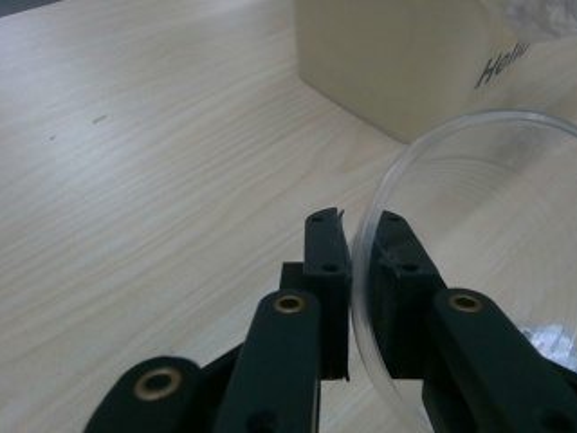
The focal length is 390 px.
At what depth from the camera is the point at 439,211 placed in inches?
8.75

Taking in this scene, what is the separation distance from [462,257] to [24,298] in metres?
0.228

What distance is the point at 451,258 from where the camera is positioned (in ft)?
0.688

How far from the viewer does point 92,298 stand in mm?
205

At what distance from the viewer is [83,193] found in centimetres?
24.8

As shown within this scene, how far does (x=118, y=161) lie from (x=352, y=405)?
0.676 feet

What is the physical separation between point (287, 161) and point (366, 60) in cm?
8.2

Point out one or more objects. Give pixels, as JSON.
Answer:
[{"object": "clear plastic cup", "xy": [525, 251]}]

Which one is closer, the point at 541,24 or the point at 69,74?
the point at 541,24

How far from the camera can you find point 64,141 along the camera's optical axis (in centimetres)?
27.9

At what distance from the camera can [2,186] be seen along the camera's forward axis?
0.835 feet

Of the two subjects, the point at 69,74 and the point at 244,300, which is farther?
the point at 69,74

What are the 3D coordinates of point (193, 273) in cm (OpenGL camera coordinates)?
(-4.9, -3.0, -21.1)

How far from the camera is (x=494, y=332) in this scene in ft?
0.199

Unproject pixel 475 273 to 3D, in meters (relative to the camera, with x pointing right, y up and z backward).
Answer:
(0.101, -0.031, -0.203)

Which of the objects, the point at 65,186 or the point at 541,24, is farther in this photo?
the point at 65,186

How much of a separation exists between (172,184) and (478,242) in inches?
7.32

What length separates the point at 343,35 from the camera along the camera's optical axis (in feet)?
0.819
